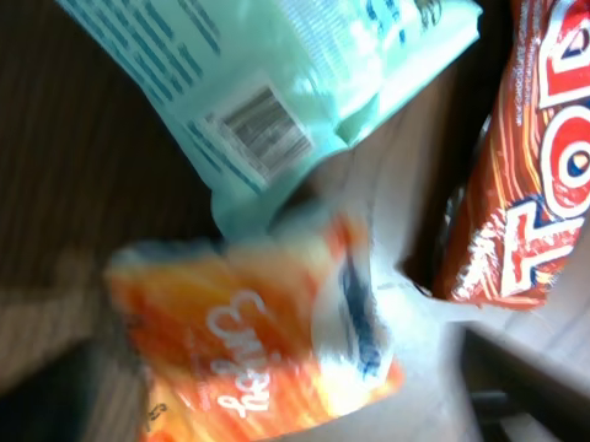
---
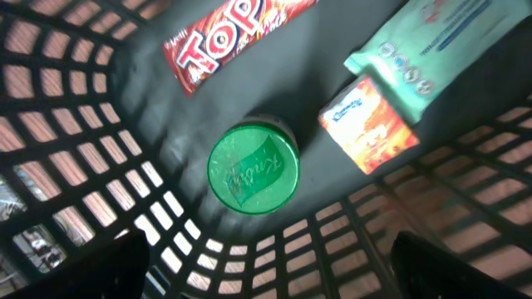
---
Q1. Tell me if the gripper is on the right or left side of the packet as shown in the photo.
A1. left

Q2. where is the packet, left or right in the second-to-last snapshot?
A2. right

